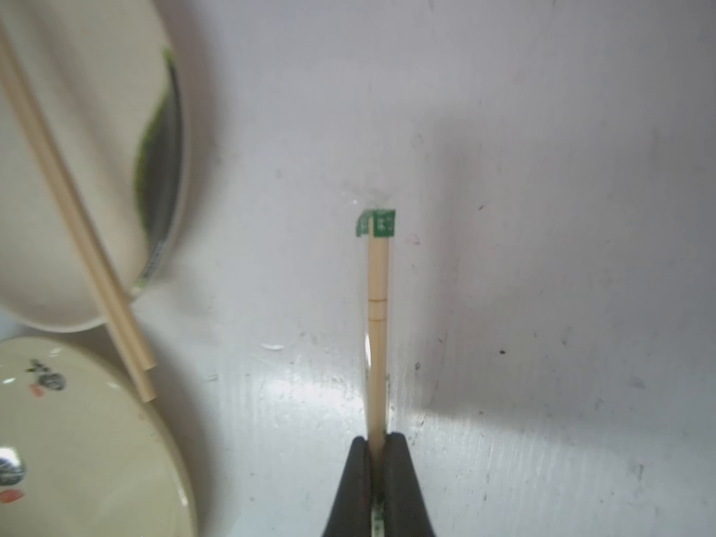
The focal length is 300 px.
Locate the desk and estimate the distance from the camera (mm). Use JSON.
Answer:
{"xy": [560, 279], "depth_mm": 99}

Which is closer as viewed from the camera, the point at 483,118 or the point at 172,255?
the point at 483,118

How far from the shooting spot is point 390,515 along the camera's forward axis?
57mm

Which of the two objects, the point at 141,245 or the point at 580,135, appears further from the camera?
the point at 141,245

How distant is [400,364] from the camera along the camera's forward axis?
0.374ft

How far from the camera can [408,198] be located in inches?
4.24

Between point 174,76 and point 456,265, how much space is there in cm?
11.8

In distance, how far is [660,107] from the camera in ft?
0.292

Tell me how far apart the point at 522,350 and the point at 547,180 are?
0.054 metres

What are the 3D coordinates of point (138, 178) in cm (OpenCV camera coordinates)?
(-9.0, -3.4, 12.6)

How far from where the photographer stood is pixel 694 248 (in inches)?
3.52

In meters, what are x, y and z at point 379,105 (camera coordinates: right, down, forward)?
(0.008, -0.053, 0.107)

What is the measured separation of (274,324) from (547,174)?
11.1 cm

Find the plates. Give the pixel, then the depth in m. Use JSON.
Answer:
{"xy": [104, 138], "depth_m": 0.129}

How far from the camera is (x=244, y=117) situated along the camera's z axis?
0.118 metres

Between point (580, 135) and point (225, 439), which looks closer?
point (580, 135)

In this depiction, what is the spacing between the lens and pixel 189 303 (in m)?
0.132

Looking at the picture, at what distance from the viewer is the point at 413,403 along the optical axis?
0.377 ft

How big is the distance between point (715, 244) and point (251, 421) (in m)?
0.176
